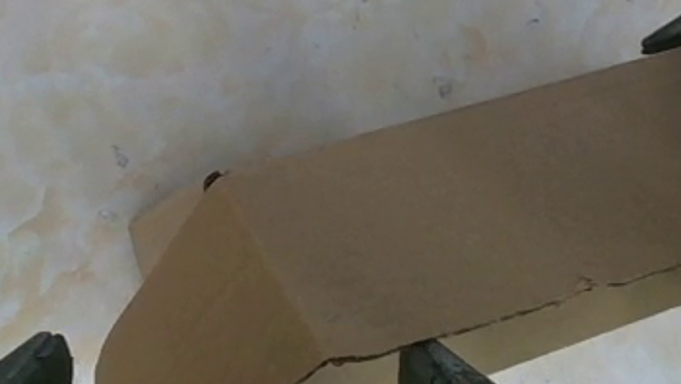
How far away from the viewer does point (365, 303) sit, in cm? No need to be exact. roughly 16 cm
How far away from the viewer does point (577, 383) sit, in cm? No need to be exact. roughly 42 cm
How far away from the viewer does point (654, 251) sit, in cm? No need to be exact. roughly 18 cm
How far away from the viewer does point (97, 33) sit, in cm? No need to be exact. roughly 36 cm
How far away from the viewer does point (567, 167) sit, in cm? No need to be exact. roughly 18 cm
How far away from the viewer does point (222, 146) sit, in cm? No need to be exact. roughly 37 cm
